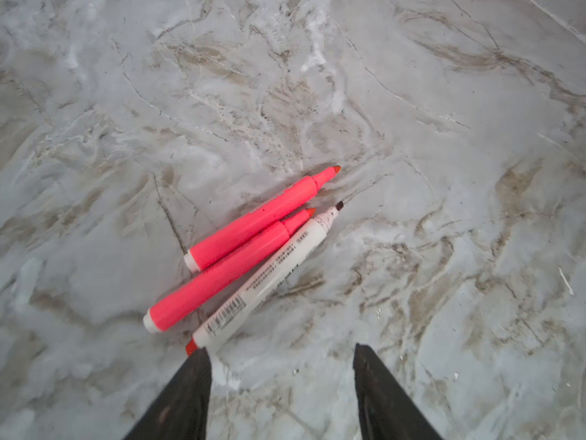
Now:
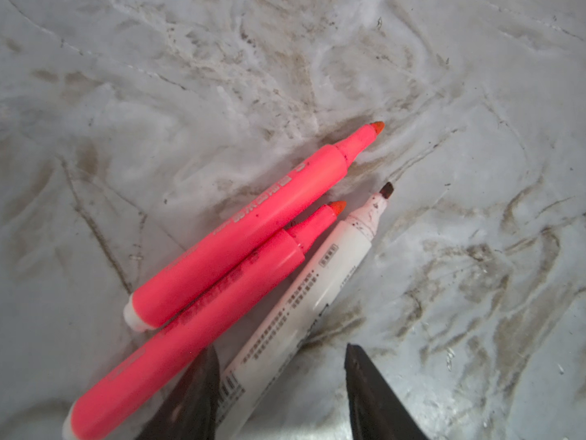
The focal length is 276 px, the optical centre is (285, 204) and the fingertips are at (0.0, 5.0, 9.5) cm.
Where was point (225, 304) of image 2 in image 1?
[240, 257]
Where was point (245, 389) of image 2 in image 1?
[246, 304]
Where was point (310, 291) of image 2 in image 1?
[289, 255]
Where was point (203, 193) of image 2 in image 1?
[232, 199]
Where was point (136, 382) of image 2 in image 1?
[187, 296]
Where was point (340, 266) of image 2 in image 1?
[309, 244]
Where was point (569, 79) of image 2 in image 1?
[460, 150]
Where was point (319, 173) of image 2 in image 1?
[299, 192]
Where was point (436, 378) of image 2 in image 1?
[369, 323]
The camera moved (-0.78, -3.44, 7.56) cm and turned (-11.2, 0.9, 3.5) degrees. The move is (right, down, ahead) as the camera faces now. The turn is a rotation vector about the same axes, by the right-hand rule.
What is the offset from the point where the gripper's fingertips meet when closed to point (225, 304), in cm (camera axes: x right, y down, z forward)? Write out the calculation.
Match in image 1: (240, 257)
Lens distortion: small
With the camera's turn undone = (240, 257) rotated by (11.2, -0.9, -3.5) degrees = (238, 205)
Shift in y = 205 − 304 = -99 px
Pixels from centre = 205 − 204 = 1 px
Depth = (focal length × move down − pixels from centre × move ahead) ÷ shift = (276 × (-3.44) − 1 × 7.56) ÷ (-99) = (-949.44 − 7.56) ÷ (-99) = -957 ÷ (-99) = 9.7 cm
Right of the camera ≈ -2.1 cm
Down from the camera ≈ 3.3 cm
From the fingertips = (right, down, depth) − fingertips = (-2.1, 3.3, 9.7) − (0.0, 5.0, 9.5) = (-2.1, -1.7, 0.2) cm
Between the fingers? maybe
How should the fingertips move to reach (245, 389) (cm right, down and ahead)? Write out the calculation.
Match in image 1: (246, 304)
Lens distortion: small
With the camera's turn undone = (246, 304) rotated by (11.2, -0.9, -3.5) degrees = (248, 249)
Shift in y = 249 − 389 = -140 px
Pixels from centre = 249 − 204 = 45 px
Depth = (focal length × move down − pixels from centre × move ahead) ÷ shift = (276 × (-3.44) − 45 × 7.56) ÷ (-140) = (-949.44 − 340.2) ÷ (-140) = -1289.64 ÷ (-140) = 9.2 cm
Right of the camera ≈ -1.3 cm
Down from the camera ≈ 5.8 cm
From the fingertips = (right, down, depth) − fingertips = (-1.3, 5.8, 9.2) − (0.0, 5.0, 9.5) = (-1.3, 0.8, -0.3) cm
Between the fingers? yes
